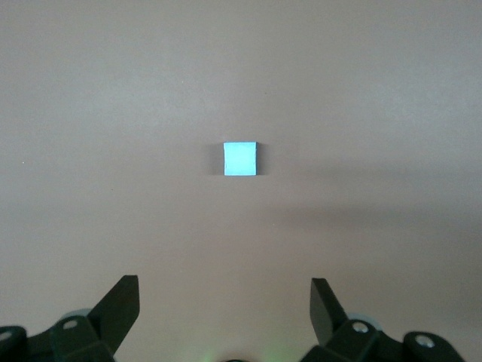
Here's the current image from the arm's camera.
**offset fingertips→the blue block seen at (239,154), gripper frame, all three axes
A. right: 0.1 inches, then up: 3.3 inches, then forward: 15.4 inches B. right: 0.1 inches, then down: 3.3 inches, then forward: 15.4 inches**
A

